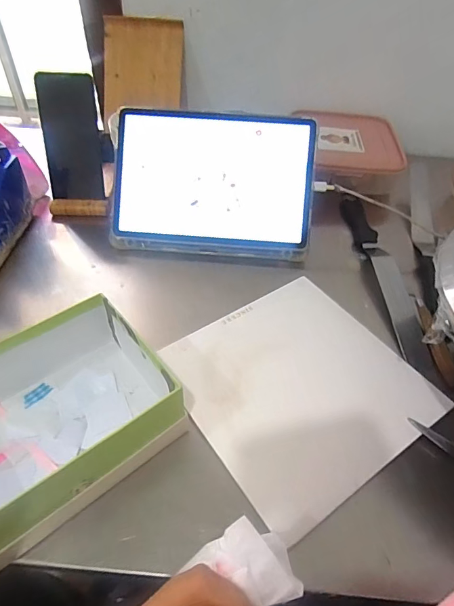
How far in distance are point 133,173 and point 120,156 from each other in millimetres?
26

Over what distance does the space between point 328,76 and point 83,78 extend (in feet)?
1.26

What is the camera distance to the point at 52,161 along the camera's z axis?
0.55 meters

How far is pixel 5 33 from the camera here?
1.82 m

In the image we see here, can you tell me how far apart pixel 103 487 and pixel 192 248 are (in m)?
0.30

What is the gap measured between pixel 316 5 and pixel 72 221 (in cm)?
47.9

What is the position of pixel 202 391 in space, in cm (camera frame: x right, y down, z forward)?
(-2.4, 8.4, 38.7)

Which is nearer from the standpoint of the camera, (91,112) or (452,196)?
(91,112)

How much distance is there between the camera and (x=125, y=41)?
24.83 inches

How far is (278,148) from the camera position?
0.51 m

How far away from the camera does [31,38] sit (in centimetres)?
186.2

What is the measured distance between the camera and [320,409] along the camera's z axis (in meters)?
0.38

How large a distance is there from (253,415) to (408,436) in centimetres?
13.9

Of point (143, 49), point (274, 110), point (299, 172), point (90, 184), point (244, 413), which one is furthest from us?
point (274, 110)

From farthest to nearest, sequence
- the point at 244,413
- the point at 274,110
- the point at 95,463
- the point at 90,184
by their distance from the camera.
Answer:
the point at 274,110 → the point at 90,184 → the point at 244,413 → the point at 95,463

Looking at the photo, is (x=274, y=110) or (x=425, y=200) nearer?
(x=425, y=200)

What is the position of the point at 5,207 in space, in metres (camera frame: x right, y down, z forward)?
(-0.268, -0.116, 0.492)

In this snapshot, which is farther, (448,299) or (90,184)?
(90,184)

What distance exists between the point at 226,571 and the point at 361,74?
0.70 meters

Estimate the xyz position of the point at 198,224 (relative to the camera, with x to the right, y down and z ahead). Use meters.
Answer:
(-0.037, -0.101, 0.523)

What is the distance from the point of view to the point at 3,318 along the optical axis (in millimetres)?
523

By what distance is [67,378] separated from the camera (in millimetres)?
393

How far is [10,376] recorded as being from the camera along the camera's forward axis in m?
0.38
